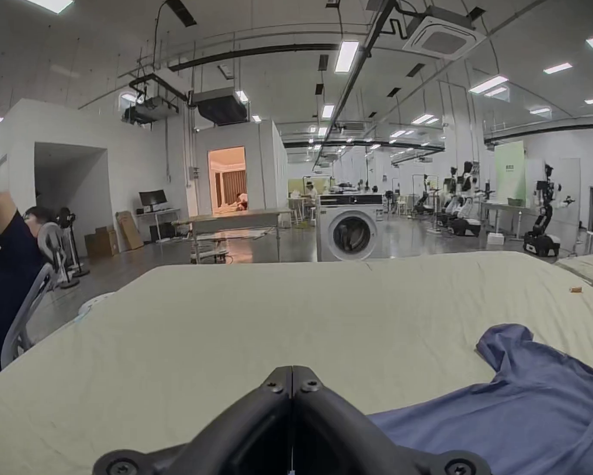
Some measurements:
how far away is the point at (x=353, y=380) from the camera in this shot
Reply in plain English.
It's 0.35 meters away.
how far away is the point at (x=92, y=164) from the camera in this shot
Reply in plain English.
Looks like 4.04 meters.
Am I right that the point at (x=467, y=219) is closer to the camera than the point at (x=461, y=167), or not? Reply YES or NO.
YES
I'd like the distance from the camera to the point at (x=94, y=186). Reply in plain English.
The point at (x=94, y=186) sits about 4.13 meters away.
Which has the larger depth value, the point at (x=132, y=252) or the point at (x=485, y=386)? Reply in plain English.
The point at (x=132, y=252) is farther.
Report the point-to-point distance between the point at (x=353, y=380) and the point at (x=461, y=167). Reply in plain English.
Straight line: 7.59 meters.
